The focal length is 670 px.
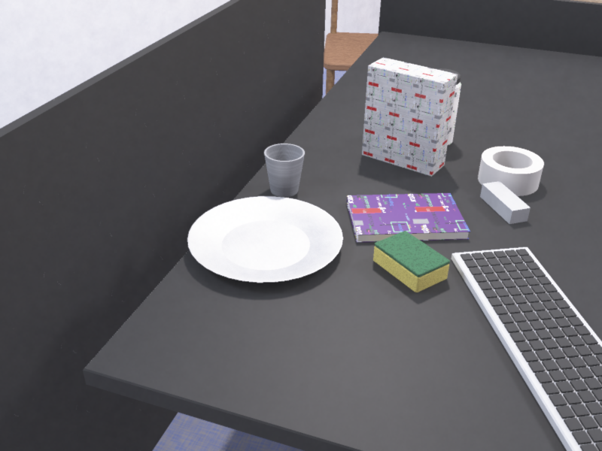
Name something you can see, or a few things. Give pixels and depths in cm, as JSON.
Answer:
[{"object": "box", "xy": [408, 115], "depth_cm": 129.2}, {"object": "cup", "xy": [284, 171], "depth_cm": 120.7}, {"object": "keyboard", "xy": [542, 339], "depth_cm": 90.5}]

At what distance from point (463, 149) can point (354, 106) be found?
0.320 meters

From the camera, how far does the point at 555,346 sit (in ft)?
2.924

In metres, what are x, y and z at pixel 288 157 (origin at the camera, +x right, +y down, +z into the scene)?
(-0.024, -0.129, 1.264)

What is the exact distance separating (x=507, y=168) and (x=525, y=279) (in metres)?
0.307

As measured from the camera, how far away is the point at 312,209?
1.174m

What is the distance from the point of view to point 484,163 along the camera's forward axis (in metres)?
1.275

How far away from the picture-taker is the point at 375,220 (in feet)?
3.780

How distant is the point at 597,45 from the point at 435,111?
0.985 m

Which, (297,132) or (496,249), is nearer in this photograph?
(496,249)

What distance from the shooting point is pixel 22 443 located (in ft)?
3.616

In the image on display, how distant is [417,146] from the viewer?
1312 millimetres

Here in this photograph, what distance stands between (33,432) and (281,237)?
0.533 meters

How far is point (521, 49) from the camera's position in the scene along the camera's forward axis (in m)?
2.017

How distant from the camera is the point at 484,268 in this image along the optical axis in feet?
3.401

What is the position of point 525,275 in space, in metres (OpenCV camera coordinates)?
(0.345, 0.077, 1.023)

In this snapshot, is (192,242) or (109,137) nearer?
(192,242)
